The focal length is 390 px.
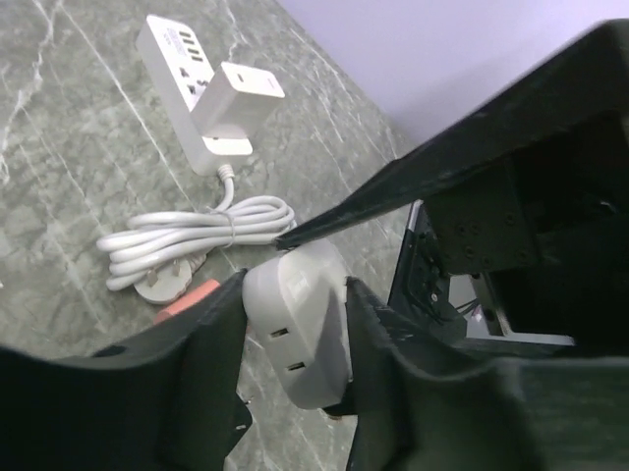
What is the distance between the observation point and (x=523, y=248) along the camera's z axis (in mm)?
141

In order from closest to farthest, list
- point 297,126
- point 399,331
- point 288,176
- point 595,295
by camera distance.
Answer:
point 399,331 < point 595,295 < point 288,176 < point 297,126

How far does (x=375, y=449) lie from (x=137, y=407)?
42mm

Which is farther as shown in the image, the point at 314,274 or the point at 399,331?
the point at 314,274

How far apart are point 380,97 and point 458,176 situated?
2.040 feet

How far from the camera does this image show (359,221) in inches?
5.41

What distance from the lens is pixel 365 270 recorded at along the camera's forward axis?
41.9 centimetres

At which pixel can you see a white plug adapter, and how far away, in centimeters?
(300, 334), 12.1 centimeters

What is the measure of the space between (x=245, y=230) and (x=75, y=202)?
115 millimetres

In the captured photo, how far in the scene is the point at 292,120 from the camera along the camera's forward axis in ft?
1.55

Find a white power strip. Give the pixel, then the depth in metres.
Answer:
(182, 88), 0.328 metres

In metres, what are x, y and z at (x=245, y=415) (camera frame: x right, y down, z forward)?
(-0.044, 0.116, 0.250)

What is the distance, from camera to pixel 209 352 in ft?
0.28

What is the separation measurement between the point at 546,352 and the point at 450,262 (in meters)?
0.06

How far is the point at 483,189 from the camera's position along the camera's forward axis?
149 mm

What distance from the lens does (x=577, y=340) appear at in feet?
0.44

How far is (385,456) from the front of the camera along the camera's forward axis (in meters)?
0.07

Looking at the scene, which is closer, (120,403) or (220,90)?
(120,403)

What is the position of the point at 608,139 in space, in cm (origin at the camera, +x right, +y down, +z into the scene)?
(9.5, -3.1, 12.2)
